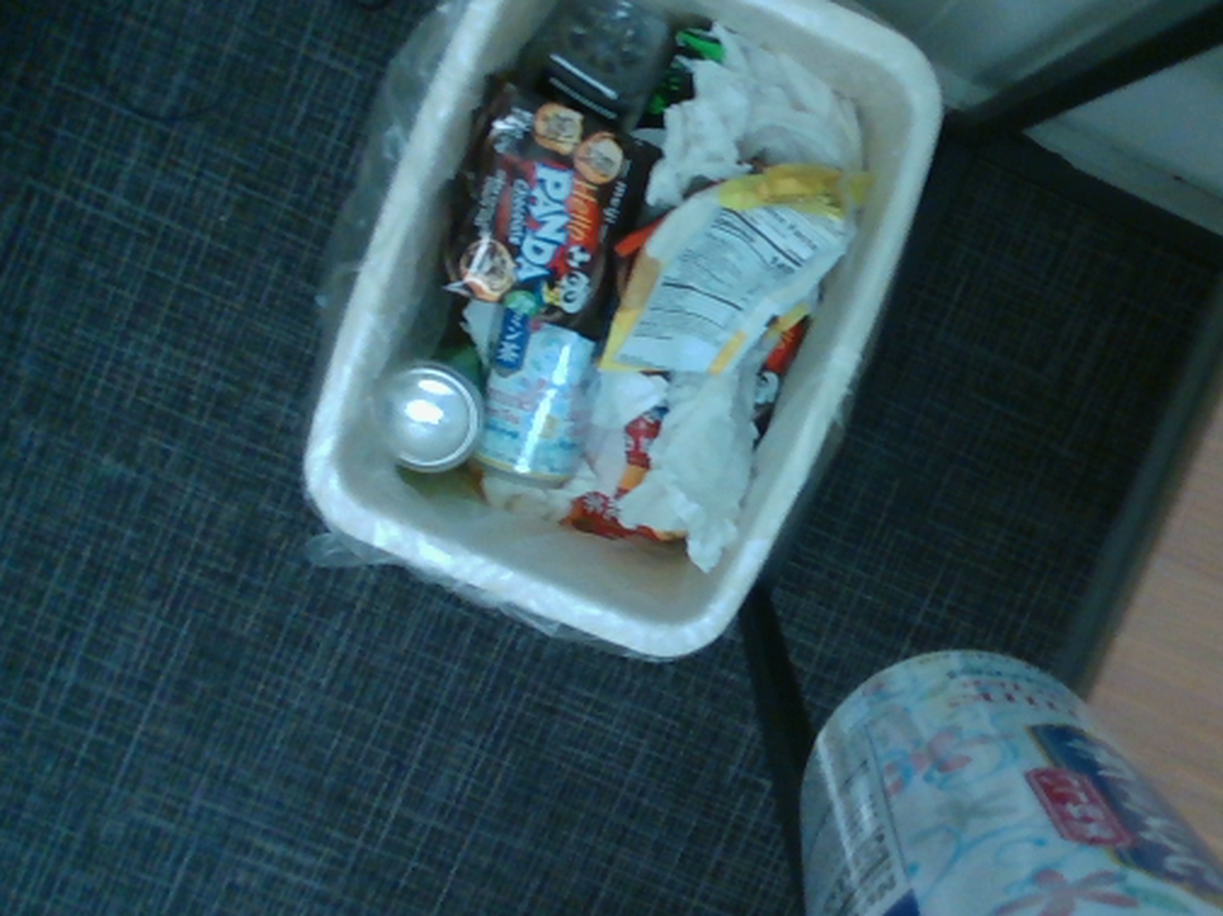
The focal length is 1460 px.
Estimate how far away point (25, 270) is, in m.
0.97
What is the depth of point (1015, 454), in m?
1.01
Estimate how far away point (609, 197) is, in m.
0.69
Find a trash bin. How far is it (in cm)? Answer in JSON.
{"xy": [630, 594], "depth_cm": 70.8}
